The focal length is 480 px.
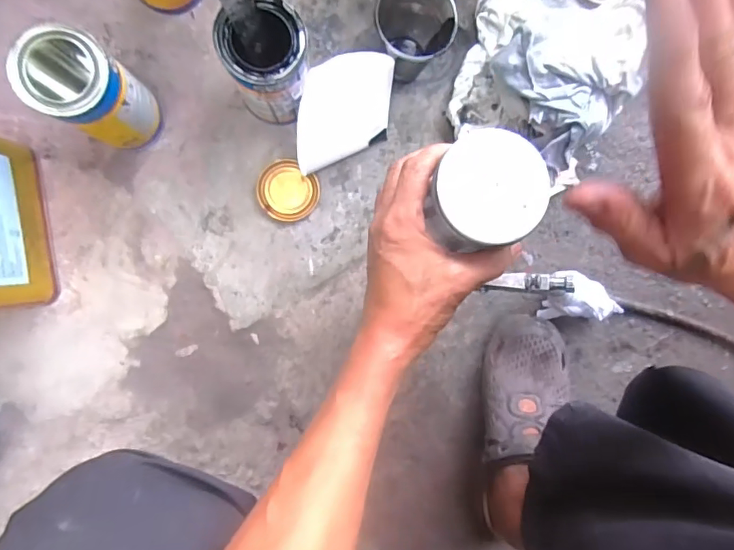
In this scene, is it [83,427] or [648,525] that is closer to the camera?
[648,525]

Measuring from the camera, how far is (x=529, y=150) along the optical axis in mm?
327

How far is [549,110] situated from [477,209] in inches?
9.72

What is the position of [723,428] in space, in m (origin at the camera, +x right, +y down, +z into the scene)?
(0.264, 0.113, 0.333)

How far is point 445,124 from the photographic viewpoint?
21.66 inches

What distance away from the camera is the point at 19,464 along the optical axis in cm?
53.1

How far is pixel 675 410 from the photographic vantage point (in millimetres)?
373

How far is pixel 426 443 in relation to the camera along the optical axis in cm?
57.1

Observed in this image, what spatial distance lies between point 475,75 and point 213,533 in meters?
0.498

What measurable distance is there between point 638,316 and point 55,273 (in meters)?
0.669

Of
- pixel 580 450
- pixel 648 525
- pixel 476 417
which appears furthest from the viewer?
pixel 476 417

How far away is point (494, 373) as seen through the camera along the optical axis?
54.4 centimetres

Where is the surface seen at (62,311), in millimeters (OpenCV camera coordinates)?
(-317, 39, 538)

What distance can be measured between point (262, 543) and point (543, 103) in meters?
0.469

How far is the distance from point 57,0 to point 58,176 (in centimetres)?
17.9

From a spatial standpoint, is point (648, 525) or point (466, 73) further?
point (466, 73)

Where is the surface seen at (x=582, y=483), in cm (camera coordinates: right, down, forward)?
(17.0, 16.4, 36.4)

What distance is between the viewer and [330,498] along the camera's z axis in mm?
301

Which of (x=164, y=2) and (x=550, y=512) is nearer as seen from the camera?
(x=550, y=512)

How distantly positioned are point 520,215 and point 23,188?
47.1cm

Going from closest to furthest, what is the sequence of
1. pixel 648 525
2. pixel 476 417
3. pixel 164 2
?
pixel 648 525 → pixel 164 2 → pixel 476 417

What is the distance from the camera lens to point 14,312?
536 millimetres

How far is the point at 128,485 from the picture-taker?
0.334 metres
